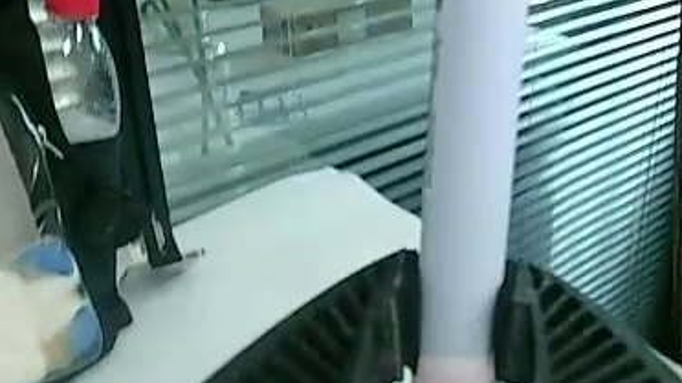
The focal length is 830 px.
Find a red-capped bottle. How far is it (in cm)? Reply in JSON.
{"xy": [85, 81], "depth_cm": 47.2}
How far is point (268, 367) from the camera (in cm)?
10.4
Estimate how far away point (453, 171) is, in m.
0.127
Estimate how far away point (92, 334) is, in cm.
46.4
